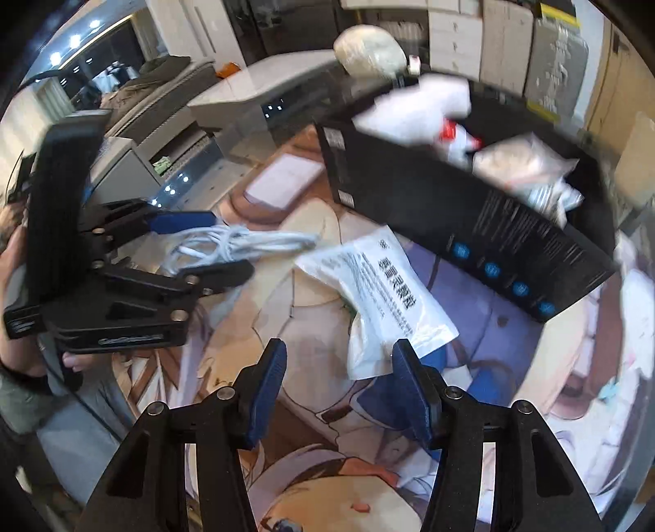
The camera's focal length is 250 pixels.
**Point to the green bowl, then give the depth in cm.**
I can't spot any green bowl.

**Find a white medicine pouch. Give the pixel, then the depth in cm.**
x=381, y=287, 14.3 cm

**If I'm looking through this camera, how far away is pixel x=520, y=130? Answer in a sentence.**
The picture puts pixel x=520, y=130 at a depth of 12.2 cm.

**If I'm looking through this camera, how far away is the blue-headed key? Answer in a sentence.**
There isn't a blue-headed key in this view.

